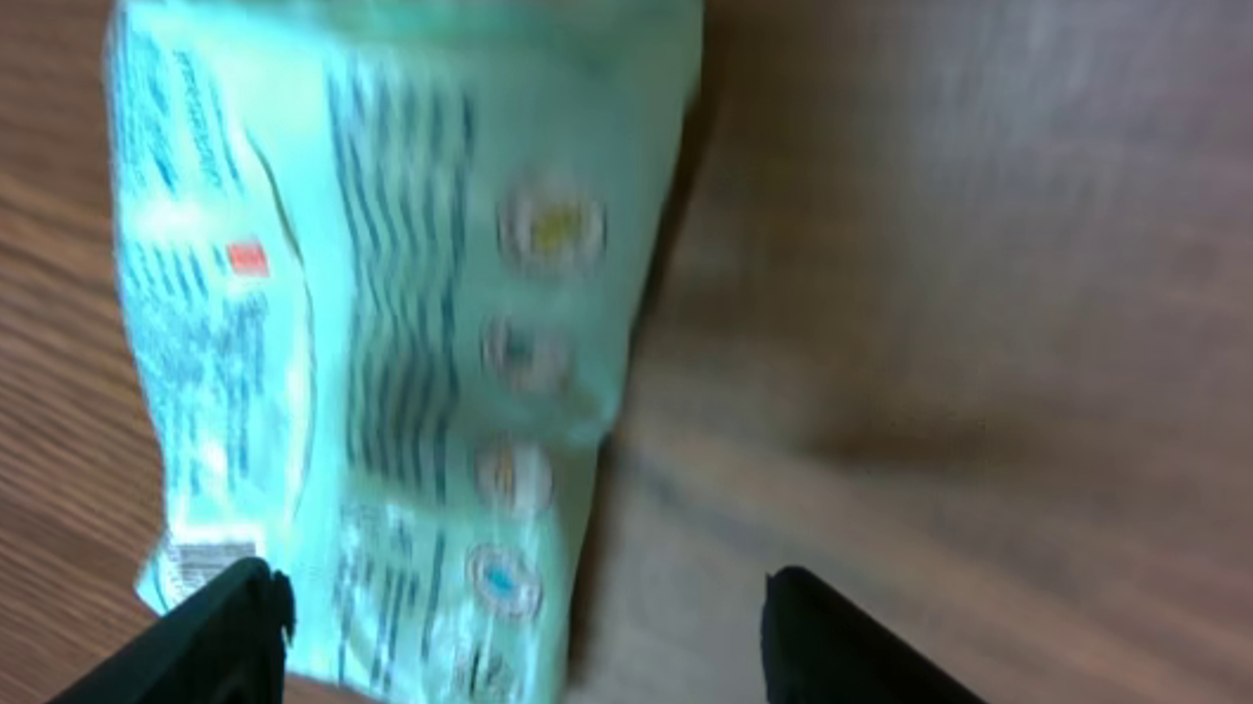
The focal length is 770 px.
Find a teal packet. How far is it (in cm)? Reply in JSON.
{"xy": [394, 136], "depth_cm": 9.0}
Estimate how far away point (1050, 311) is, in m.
0.100
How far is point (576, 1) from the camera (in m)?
0.094
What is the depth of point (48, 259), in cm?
14.8
